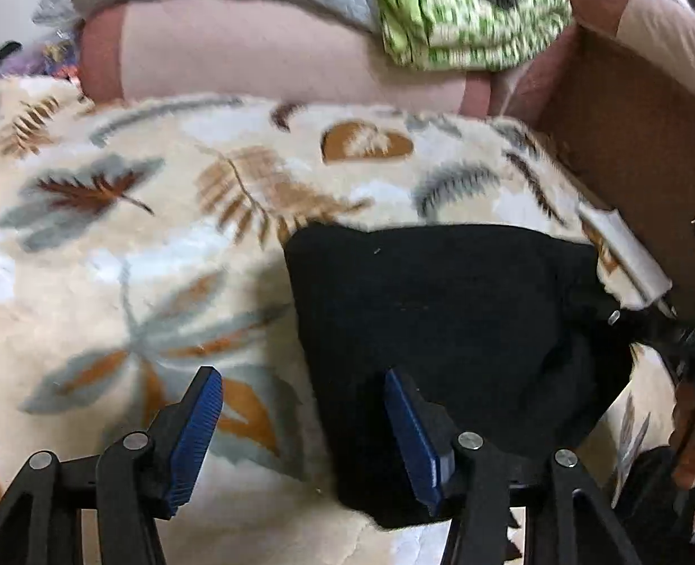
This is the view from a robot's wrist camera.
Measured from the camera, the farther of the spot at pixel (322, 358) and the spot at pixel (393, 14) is the spot at pixel (393, 14).
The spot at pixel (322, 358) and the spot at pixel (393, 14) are 550 mm apart.
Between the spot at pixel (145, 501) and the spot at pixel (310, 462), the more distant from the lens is the spot at pixel (310, 462).
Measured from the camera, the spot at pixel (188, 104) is 393 mm away.
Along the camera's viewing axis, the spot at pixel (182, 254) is 222 mm out.
